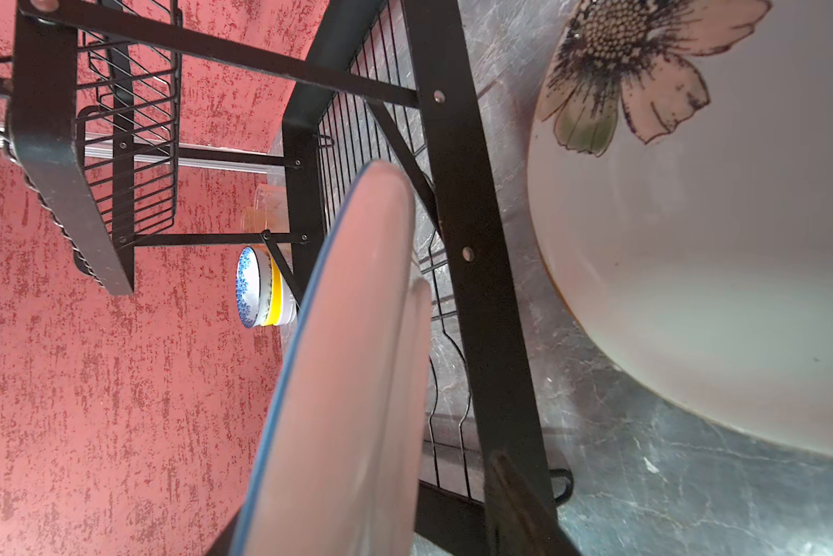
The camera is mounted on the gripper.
[request] Is the flower at x=655, y=11 or the plate at x=720, y=152 nearer my end effector? Answer in a sentence.
[reply] Of the two candidates, the flower at x=655, y=11 and the plate at x=720, y=152, the one nearest the TCP is the plate.
